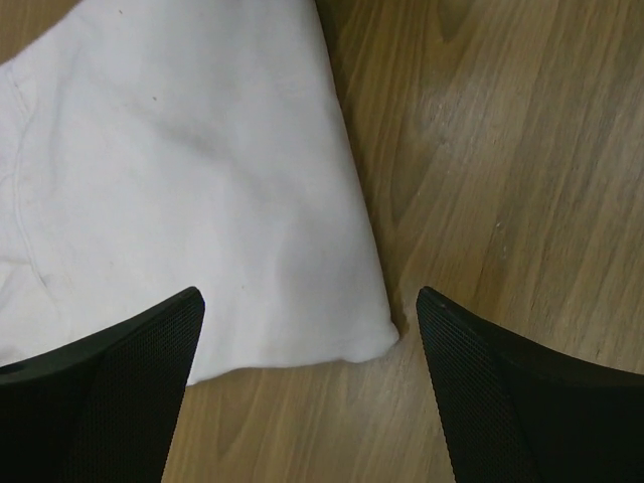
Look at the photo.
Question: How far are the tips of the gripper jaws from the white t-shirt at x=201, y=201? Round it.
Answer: Distance is 10 centimeters.

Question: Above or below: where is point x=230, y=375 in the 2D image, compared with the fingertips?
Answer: In the 2D image, point x=230, y=375 is below the fingertips.

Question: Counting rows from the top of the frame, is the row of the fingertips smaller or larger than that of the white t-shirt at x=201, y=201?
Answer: The row number is larger for the fingertips.

